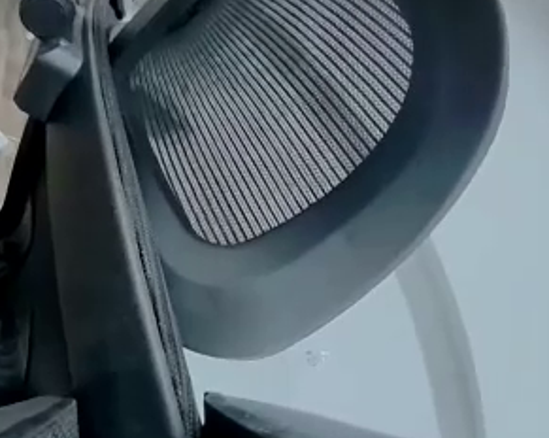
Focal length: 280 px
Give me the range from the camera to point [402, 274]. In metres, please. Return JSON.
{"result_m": 1.109}

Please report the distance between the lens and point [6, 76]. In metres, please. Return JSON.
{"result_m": 1.119}

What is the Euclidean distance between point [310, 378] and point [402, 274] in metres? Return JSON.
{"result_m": 0.499}

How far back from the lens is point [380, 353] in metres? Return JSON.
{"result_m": 1.028}

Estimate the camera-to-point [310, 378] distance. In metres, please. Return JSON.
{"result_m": 1.004}

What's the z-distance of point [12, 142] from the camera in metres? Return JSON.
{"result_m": 1.010}

